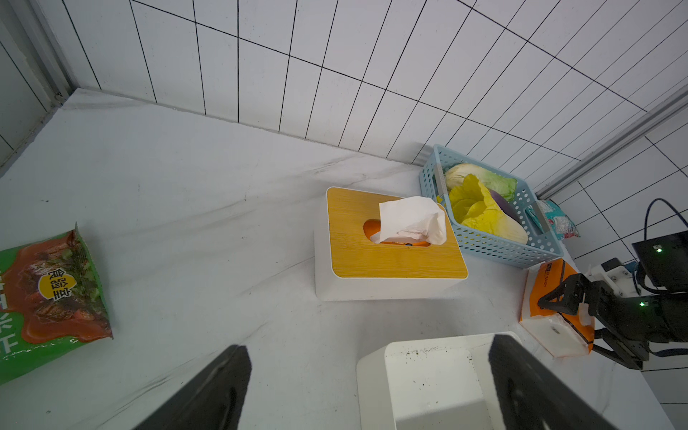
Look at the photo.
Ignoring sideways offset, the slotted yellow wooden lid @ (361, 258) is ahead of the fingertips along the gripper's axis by 18.3 centimetres.
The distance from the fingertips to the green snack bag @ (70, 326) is 28.8 centimetres.
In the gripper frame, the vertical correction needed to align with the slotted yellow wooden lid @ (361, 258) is 9.2 centimetres down.
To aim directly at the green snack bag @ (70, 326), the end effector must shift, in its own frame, down.
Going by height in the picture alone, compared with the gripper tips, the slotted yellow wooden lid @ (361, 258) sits higher.
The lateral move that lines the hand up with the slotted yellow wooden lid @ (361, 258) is 0.7 centimetres to the right.
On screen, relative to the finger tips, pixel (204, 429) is lower.
